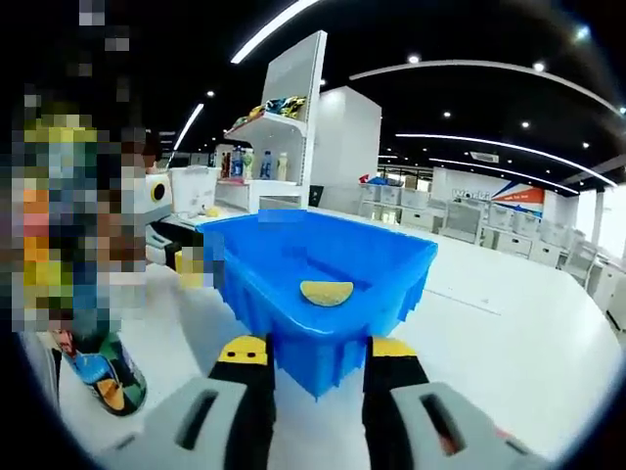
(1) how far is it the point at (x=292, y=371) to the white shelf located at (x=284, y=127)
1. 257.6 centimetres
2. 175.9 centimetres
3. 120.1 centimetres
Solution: 3.
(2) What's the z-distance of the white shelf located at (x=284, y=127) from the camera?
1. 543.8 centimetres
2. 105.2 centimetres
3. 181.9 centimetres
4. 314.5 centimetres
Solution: 2.
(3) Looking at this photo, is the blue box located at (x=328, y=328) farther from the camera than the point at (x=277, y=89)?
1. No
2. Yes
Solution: 1.
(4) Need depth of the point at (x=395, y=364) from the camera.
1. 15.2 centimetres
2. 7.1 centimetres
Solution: 2.
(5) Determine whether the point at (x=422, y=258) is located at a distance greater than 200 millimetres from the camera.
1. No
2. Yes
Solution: 1.
